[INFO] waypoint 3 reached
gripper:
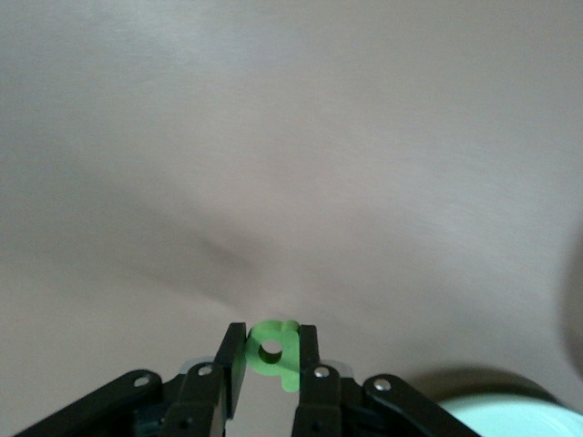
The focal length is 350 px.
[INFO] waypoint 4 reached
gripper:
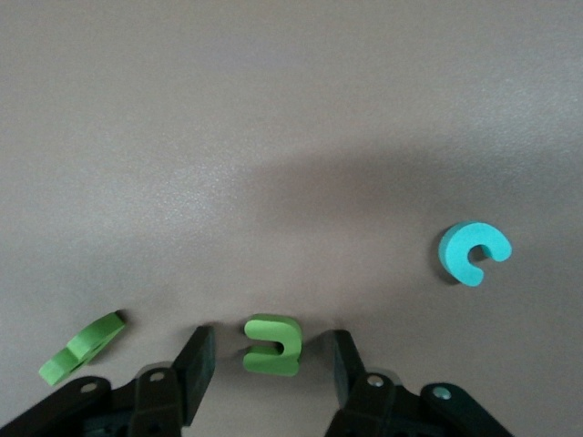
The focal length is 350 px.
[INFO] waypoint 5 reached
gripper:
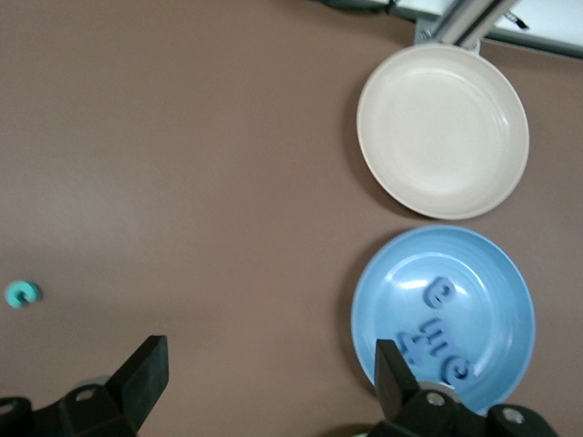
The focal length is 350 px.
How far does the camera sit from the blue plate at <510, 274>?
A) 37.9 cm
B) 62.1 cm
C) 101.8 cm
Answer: A)
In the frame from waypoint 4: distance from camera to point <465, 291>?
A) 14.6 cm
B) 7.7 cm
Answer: A)
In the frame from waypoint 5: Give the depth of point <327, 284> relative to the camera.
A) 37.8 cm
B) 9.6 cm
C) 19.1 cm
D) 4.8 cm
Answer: A)
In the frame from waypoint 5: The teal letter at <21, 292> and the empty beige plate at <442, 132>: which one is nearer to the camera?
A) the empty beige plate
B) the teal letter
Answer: B)
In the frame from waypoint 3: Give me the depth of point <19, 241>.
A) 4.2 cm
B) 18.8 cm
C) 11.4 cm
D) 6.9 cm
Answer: B)
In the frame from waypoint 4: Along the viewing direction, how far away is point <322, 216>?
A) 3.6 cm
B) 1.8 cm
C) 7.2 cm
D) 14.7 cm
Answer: D)
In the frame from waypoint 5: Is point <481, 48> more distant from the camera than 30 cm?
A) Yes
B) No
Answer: A)
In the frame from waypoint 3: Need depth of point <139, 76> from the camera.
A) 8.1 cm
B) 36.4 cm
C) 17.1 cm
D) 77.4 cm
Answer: C)
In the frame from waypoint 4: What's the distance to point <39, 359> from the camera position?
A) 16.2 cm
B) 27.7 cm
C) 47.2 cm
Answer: A)
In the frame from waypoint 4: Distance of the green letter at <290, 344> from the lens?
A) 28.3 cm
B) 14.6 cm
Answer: B)
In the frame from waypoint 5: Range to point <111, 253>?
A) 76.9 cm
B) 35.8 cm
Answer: B)
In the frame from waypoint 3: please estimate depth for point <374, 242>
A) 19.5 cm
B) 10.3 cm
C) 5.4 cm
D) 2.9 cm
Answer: A)
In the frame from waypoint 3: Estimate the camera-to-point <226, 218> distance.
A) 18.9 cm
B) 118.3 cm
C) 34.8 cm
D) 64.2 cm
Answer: A)
